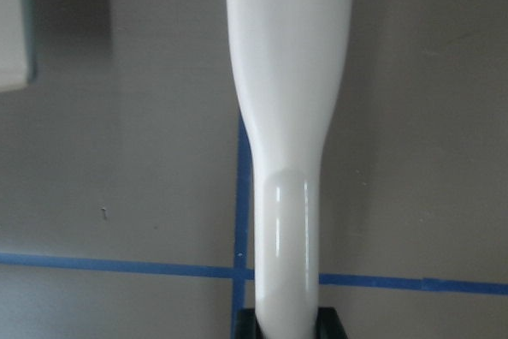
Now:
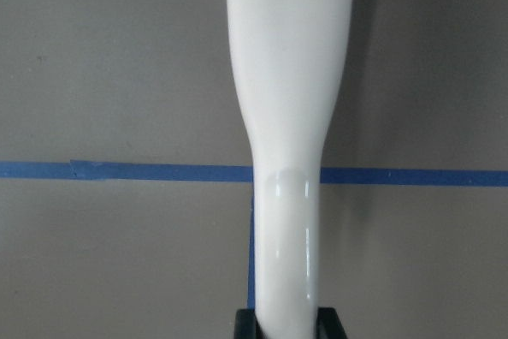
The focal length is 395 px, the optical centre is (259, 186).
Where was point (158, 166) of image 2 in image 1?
[489, 285]
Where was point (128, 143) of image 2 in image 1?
[474, 269]
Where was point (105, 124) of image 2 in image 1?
[462, 256]
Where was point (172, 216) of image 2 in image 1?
[487, 320]
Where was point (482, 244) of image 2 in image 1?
out of view
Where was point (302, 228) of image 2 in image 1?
moved
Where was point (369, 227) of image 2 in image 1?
out of view
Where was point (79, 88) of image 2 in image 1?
[454, 233]
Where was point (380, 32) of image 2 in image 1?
out of view
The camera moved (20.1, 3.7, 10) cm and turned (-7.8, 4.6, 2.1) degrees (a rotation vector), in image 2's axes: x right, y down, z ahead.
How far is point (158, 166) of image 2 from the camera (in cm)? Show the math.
In image 1: (489, 285)
Lens distortion: small
Corrected for the turn = (489, 285) rotated by (7.8, -4.6, -2.1) degrees = (446, 219)
Parallax in x = 446 - 158 = 288 px
Pixels from centre = 446 - 259 = 187 px
Depth = (focal length · move right - pixels from centre · move ahead) / parallax = (395 · 20.1 - 187 · 10) / 288 = (7939.5 - 1870) / 288 = 6069.5 / 288 = 21.1 cm
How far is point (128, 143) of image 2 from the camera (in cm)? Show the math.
In image 1: (474, 269)
Lens distortion: small
Corrected for the turn = (474, 269) rotated by (7.8, -4.6, -2.1) degrees = (433, 205)
Parallax in x = 433 - 128 = 305 px
Pixels from centre = 433 - 259 = 174 px
Depth = (focal length · move right - pixels from centre · move ahead) / parallax = (395 · 20.1 - 174 · 10) / 305 = (7939.5 - 1740) / 305 = 6199.5 / 305 = 20.3 cm
